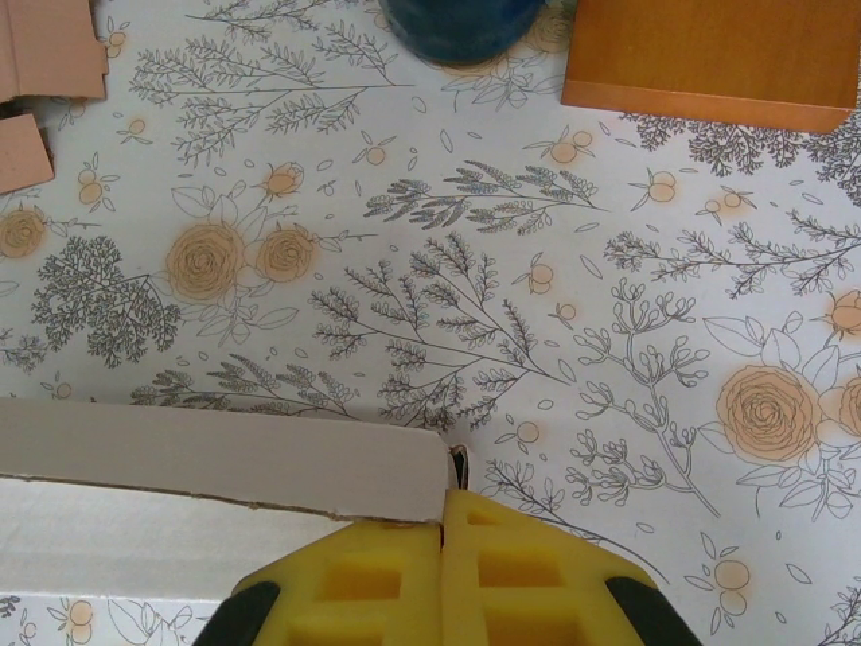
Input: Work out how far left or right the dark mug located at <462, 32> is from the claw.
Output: right: 1.3 centimeters
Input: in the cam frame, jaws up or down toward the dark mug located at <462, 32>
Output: up
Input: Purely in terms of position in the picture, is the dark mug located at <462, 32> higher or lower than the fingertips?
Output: higher
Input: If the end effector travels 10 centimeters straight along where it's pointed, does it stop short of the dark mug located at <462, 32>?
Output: yes
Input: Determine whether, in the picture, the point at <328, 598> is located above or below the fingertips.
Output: below
